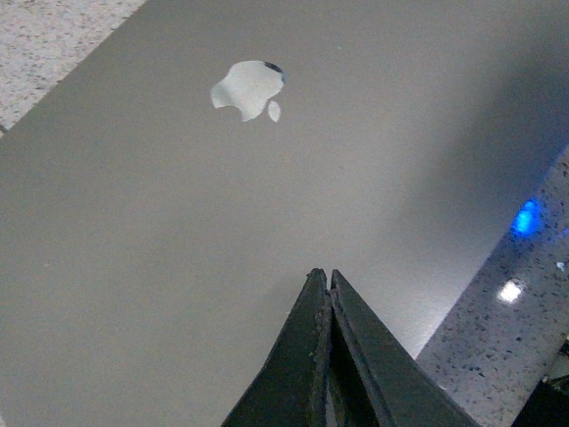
how much deeper in the frame is the point at [165, 21] than the lid at [166, 214]
(Unit: cm)
roughly 4.8 centimetres
Estimate the distance from the camera to the point at [269, 104]. (Unit: cm)
roughly 16.8 centimetres
For this photo, is the point at [525, 414] or the point at [467, 214] closer to the camera?
the point at [467, 214]
What's the z-distance of the point at [310, 156] from the camera (cm)?
roughly 15.0 centimetres
The point at [248, 141] — depth (cm)?
roughly 16.4 centimetres
How far from the camera would you say the point at [393, 226] is (cm)?
roughly 13.4 centimetres
